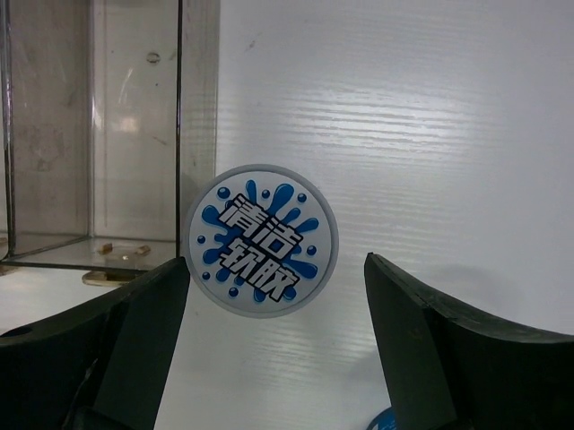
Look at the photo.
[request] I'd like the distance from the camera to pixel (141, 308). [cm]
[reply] 10.1
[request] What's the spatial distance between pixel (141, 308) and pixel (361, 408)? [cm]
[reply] 17.6
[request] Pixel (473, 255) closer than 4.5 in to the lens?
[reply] no
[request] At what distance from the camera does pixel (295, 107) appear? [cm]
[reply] 20.5
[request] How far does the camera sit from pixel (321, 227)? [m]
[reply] 0.144
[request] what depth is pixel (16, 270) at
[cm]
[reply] 22.5
